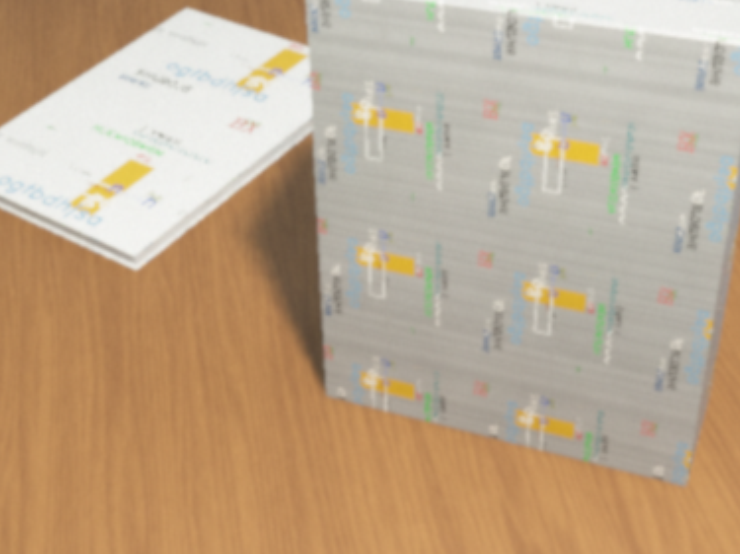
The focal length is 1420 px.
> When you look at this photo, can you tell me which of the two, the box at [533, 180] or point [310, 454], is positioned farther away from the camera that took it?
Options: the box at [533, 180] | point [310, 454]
point [310, 454]
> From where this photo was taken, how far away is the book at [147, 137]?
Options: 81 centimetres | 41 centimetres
81 centimetres
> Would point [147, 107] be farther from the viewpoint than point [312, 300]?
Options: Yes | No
Yes
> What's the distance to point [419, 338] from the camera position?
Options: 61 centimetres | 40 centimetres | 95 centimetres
61 centimetres
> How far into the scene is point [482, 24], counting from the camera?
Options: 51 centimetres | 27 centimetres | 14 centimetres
51 centimetres
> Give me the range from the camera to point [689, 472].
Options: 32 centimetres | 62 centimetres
62 centimetres
